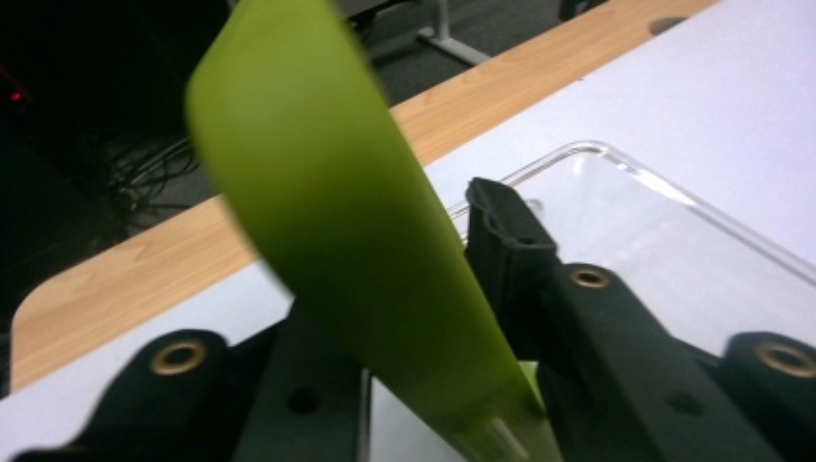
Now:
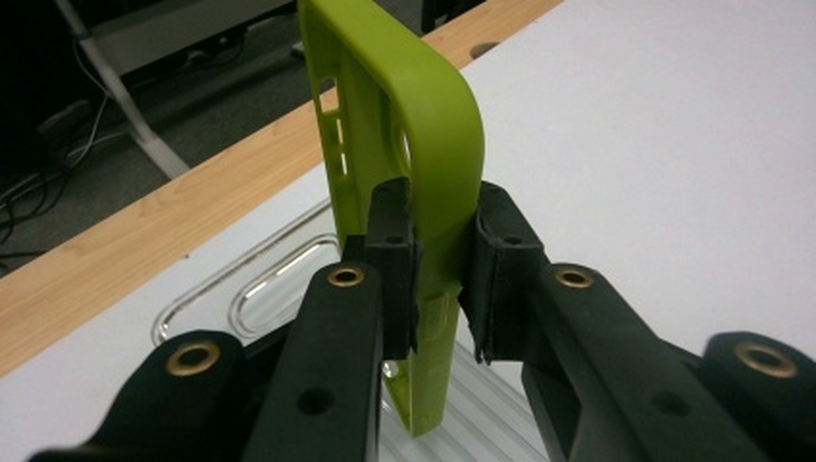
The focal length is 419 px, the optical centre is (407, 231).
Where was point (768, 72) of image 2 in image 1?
out of view
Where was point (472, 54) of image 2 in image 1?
[651, 31]
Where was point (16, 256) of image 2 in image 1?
[165, 208]
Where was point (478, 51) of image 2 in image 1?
[659, 26]
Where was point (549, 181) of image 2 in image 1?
[768, 178]
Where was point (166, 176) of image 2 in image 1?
hidden
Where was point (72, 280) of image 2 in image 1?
[231, 226]
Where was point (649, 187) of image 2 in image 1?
out of view
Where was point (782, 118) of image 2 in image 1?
out of view
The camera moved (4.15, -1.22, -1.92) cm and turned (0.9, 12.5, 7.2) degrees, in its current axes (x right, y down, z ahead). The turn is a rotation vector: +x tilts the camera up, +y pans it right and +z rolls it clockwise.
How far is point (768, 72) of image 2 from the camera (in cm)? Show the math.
Same point in image 1: out of view, so can't triangulate
Estimated depth ≈ 35.1 cm
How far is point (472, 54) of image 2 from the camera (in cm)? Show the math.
Same point in image 1: (651, 31)
Lens distortion: small
Corrected for the turn = (651, 31) rotated by (-0.9, -12.5, -7.2) degrees = (517, 35)
Parallax in x = 517 - 472 = 45 px
Pixels from centre = 517 - 407 = 110 px
Depth = (focal length · move right - pixels from centre · move ahead) / parallax = (419 · 4.15 - 110 · (-1.92)) / 45 = (1738.85 - (-211.2)) / 45 = 1950.05 / 45 = 43.3 cm
